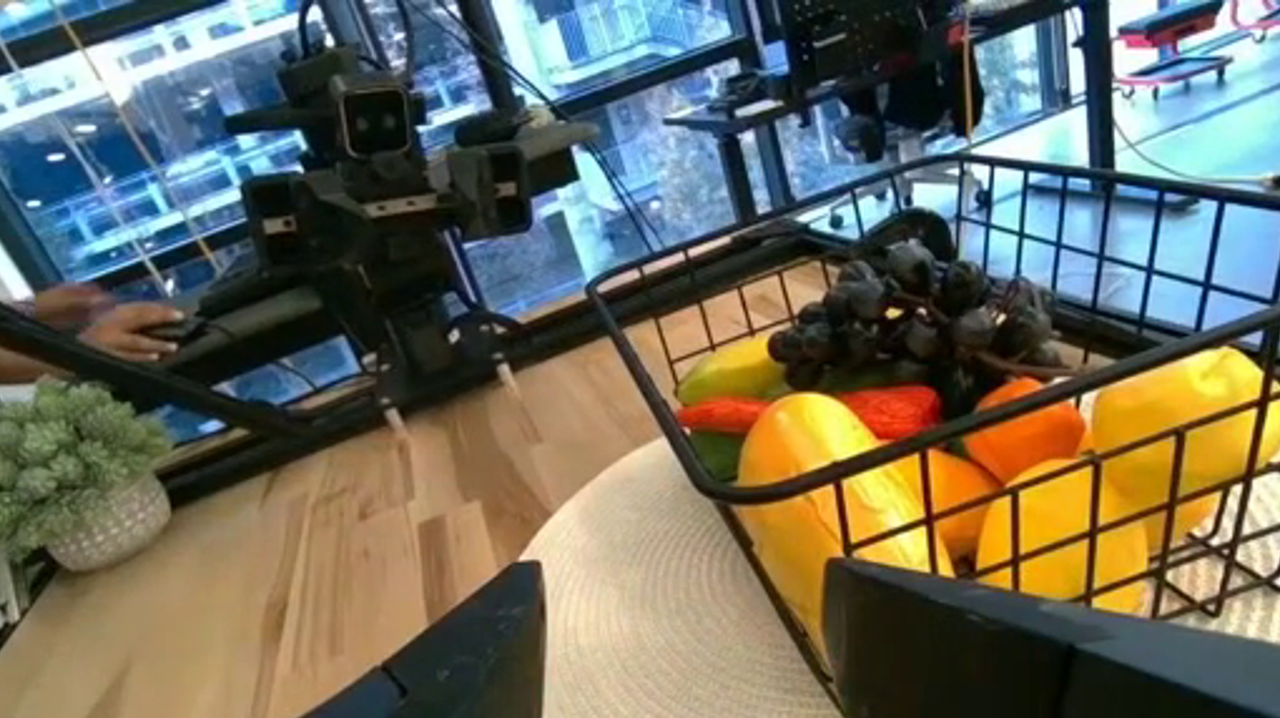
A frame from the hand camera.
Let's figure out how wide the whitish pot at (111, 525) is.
5.3 cm
